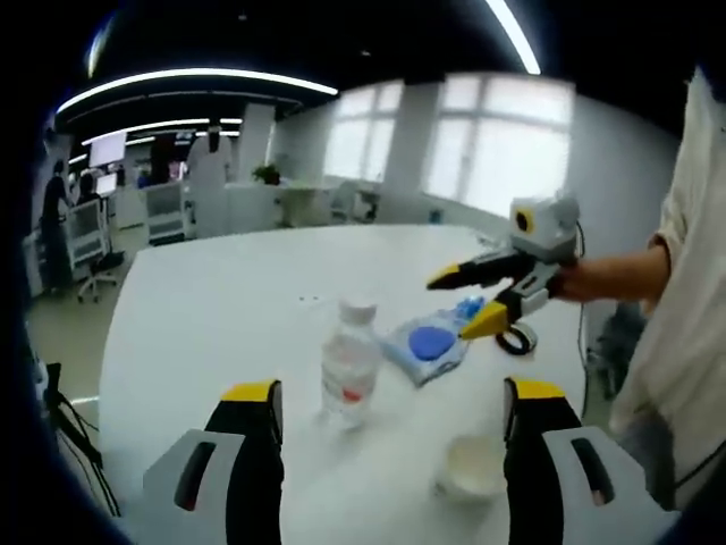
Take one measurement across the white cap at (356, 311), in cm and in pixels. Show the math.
Actual size ≈ 3.2 cm
Opposite edges: (339, 311), (376, 311)
Apparent size = 376 − 339 = 37 px
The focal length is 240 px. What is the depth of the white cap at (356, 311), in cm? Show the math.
Distance from the camera = focal length × actual size / apparent size = 240 × 3.2 / 37 = 20.8 cm
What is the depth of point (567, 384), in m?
0.376
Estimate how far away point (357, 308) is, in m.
0.202
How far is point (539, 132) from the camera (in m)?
1.797
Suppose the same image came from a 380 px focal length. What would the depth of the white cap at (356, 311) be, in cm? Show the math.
Distance from the camera = focal length × actual size / apparent size = 380 × 3.2 / 37 = 32.9 cm
